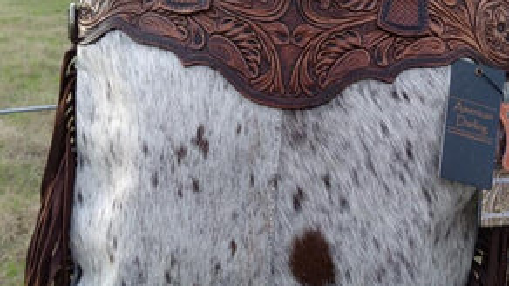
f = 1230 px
**Question:** How far is the navy blue tag at x=473, y=124 from me, looking through this camera? I need it in m. A rough figure will do. Just the number.
**Answer:** 1.00

**Question:** Would a 0.07 m slot accommodate the navy blue tag at x=473, y=124 widthwise? Yes or no?
**Answer:** Yes.

**Question:** What's the biggest dimension of the navy blue tag at x=473, y=124? I need it in m. A rough figure will do. Just the number.
**Answer:** 0.10

